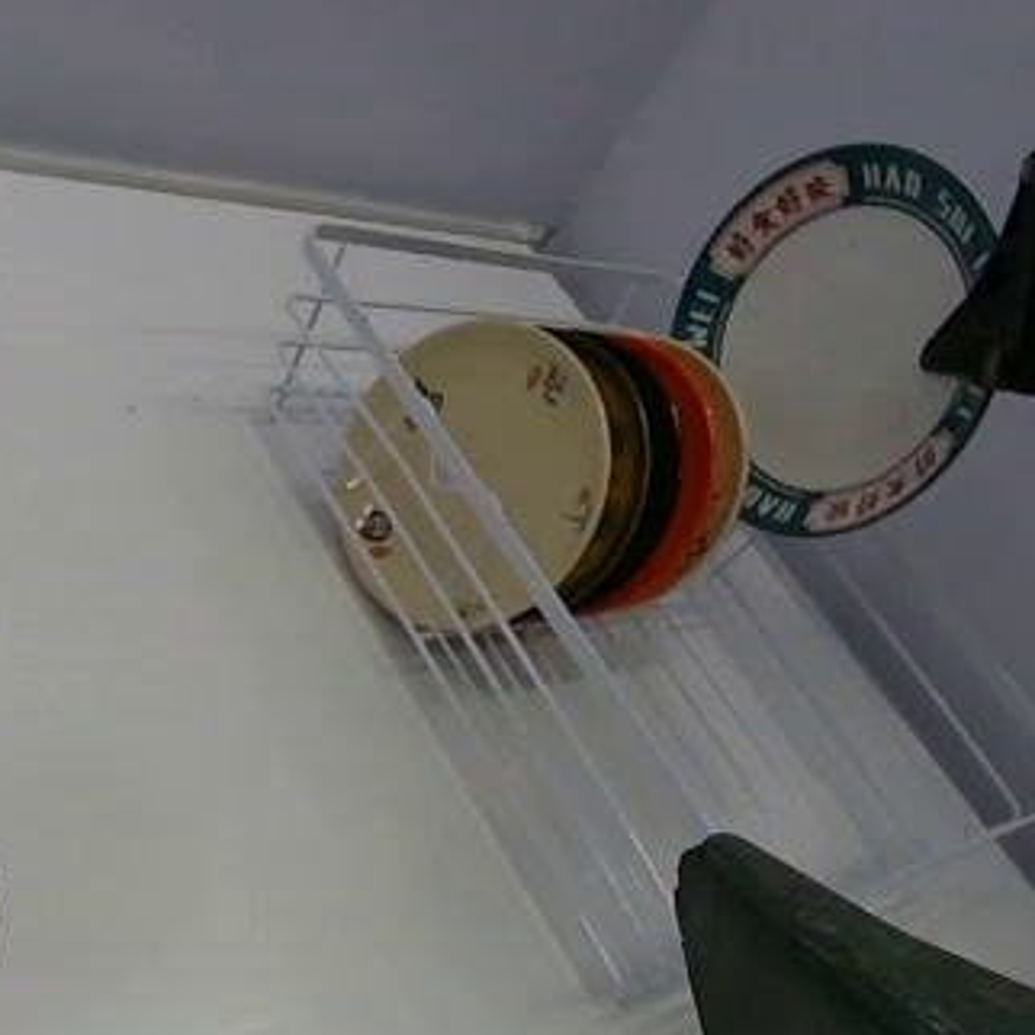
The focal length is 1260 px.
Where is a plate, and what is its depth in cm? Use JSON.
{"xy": [818, 290], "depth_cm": 65.1}
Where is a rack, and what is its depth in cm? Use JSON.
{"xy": [763, 702], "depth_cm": 76.4}
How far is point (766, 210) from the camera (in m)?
0.664
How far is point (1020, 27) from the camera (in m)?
0.770
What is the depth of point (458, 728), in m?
0.614
